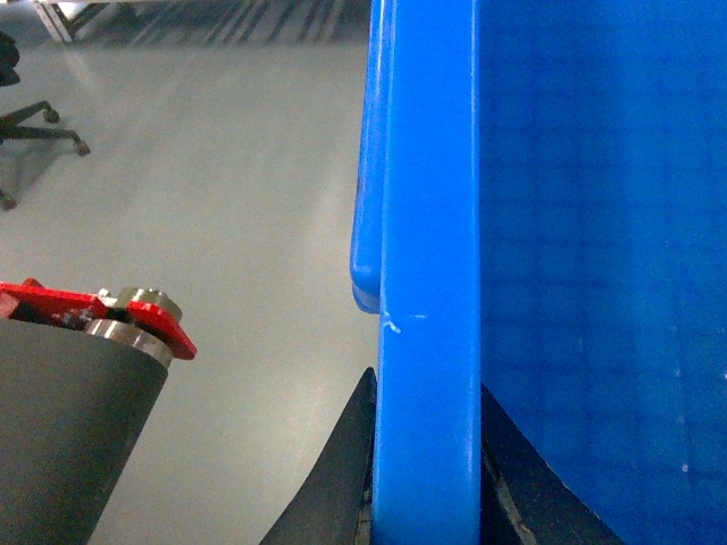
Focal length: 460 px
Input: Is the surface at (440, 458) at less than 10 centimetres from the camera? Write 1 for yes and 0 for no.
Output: 1
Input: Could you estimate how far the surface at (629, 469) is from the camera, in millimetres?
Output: around 198 millimetres
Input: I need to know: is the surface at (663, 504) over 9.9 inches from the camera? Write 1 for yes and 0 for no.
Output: 0
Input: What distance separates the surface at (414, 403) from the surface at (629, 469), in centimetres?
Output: around 18.0 centimetres
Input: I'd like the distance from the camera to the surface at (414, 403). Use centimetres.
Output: around 6.6 centimetres
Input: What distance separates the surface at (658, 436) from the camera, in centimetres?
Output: around 20.1 centimetres
